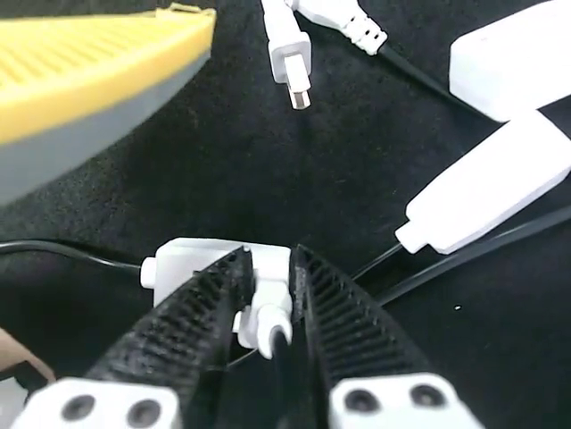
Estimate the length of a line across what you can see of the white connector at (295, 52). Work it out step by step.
Real size ≈ 1.5 cm
Opposite edges: (269, 56), (311, 50)
Apparent size = sqrt((311 - 269)^2 + (56 - 50)^2) = 42 px
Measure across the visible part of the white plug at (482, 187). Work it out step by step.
Real size ≈ 2.3 cm
Opposite edges: (462, 158), (505, 219)
Apparent size = sqrt((505 - 462)^2 + (219 - 158)^2) = 75 px
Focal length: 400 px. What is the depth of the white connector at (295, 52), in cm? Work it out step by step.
Depth = focal length * real size / apparent size = 400 * 1.5 / 42 = 14.3 cm
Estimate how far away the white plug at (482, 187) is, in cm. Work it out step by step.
Depth = focal length * real size / apparent size = 400 * 2.3 / 75 = 12.3 cm
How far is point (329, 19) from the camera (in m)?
0.150
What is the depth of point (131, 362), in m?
0.085
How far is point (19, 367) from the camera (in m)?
0.165
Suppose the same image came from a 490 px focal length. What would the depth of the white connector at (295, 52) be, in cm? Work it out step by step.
Depth = focal length * real size / apparent size = 490 * 1.5 / 42 = 17.5 cm
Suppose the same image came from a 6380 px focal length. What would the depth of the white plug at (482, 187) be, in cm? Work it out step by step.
Depth = focal length * real size / apparent size = 6380 * 2.3 / 75 = 195.7 cm
